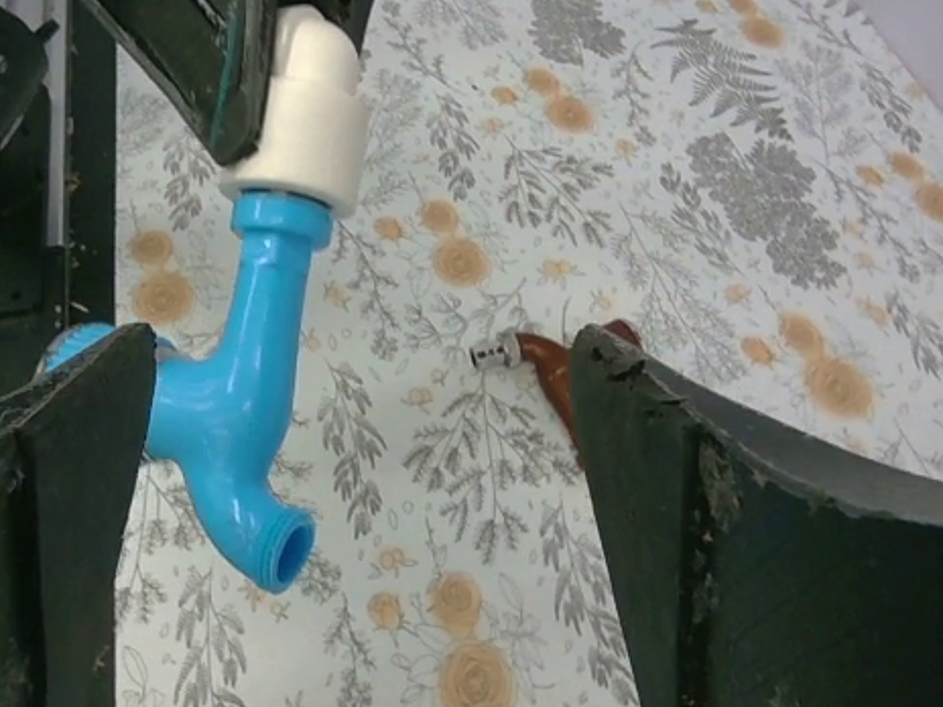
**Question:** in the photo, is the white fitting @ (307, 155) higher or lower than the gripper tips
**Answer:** Higher

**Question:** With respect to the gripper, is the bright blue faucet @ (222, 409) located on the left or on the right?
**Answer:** Left

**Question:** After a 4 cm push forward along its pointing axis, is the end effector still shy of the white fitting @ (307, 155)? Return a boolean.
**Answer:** True

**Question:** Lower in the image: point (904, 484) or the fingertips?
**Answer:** Point (904, 484)

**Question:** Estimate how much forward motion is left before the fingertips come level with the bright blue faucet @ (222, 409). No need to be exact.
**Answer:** Around 1 cm

